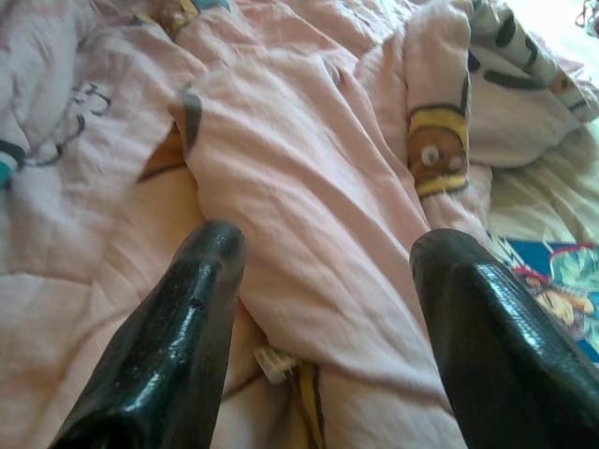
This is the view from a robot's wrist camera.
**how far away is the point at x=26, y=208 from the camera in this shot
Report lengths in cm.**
approx. 21.7 cm

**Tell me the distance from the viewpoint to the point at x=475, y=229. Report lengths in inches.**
approx. 9.4 in

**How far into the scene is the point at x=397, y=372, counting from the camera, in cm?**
approx. 14.3 cm

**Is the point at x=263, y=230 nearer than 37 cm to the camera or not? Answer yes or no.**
yes

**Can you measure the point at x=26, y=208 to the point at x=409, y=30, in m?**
approx. 0.280 m

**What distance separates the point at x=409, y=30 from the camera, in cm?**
approx. 27.5 cm

